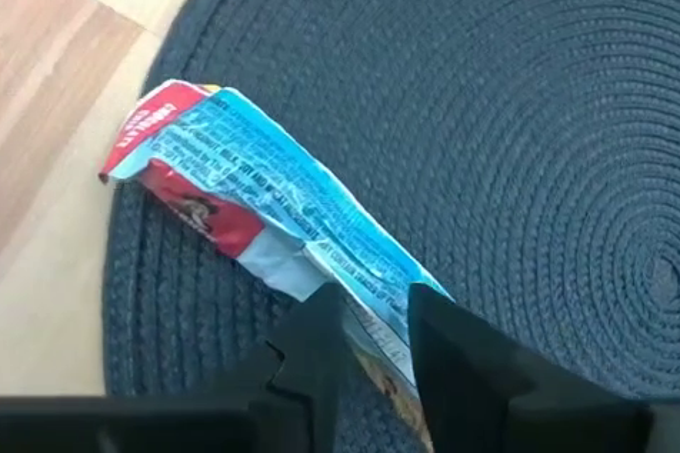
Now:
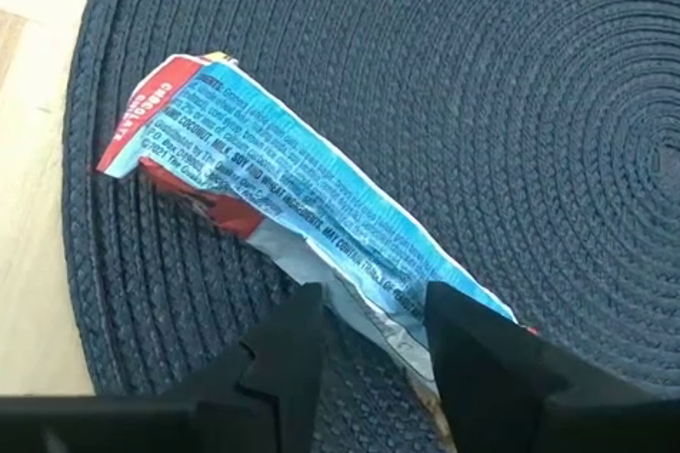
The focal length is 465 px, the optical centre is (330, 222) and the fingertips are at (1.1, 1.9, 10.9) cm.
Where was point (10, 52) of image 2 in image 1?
[122, 54]
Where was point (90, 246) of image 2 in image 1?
[133, 240]
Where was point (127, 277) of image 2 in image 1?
[161, 279]
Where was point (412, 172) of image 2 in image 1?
[438, 233]
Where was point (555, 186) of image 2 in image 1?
[561, 273]
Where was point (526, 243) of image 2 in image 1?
[527, 321]
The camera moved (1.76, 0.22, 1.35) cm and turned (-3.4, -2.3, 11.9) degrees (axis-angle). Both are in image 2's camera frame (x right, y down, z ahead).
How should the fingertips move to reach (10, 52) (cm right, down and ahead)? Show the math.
Same point in image 1: (122, 54)
Lens distortion: small
Without the rotation = (122, 54) rotated by (3.4, 2.3, -11.9) degrees = (107, 71)
Disparity in x = 107 − 10 = 97 px
Pixels from centre = 107 − 330 = -223 px
Depth = (focal length × move right − pixels from centre × move ahead) / disparity = (465 × 1.76 − (-223) × 1.35) / 97 = (818.4 − (-301.05)) / 97 = 1119.45 / 97 = 11.5 cm
Right of the camera = (x − centre x) × depth / focal length = (10 − 330) × 11.5 / 465 = -7.9 cm
Down from the camera = (y − centre y) × depth / focal length = (52 − 222) × 11.5 / 465 = -4.2 cm
From the fingertips = (right, down, depth) − fingertips = (-7.9, -4.2, 11.5) − (1.1, 1.9, 10.9) = (-9.0, -6.1, 0.6) cm
Between the fingers? no
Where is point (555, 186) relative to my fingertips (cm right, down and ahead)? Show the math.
Same point in image 1: (561, 273)
Lens distortion: small
Without the rotation = (561, 273) rotated by (3.4, 2.3, -11.9) degrees = (587, 195)
Disparity in x = 587 − 555 = 32 px
Pixels from centre = 587 − 330 = 257 px
Depth = (focal length × move right − pixels from centre × move ahead) / disparity = (465 × 1.76 − 257 × 1.35) / 32 = (818.4 − 346.95) / 32 = 471.45 / 32 = 14.7 cm
Right of the camera = (x − centre x) × depth / focal length = (555 − 330) × 14.7 / 465 = 7.1 cm
Down from the camera = (y − centre y) × depth / focal length = (186 − 222) × 14.7 / 465 = -1.1 cm
From the fingertips = (right, down, depth) − fingertips = (7.1, -1.1, 14.7) − (1.1, 1.9, 10.9) = (6.0, -3.0, 3.8) cm
Between the fingers? no
